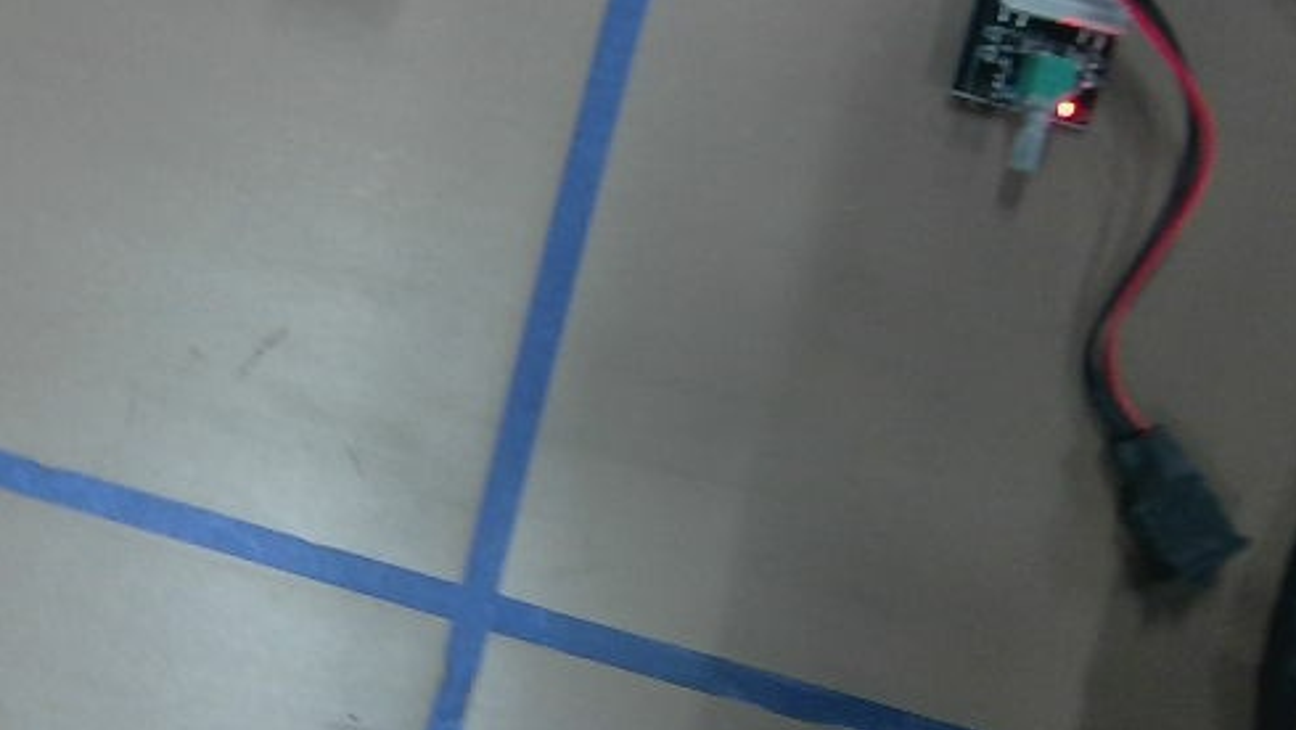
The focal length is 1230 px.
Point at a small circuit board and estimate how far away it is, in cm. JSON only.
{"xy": [1048, 22], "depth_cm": 29.8}
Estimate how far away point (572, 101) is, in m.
0.310
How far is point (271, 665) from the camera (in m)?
0.325
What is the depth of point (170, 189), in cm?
31.8
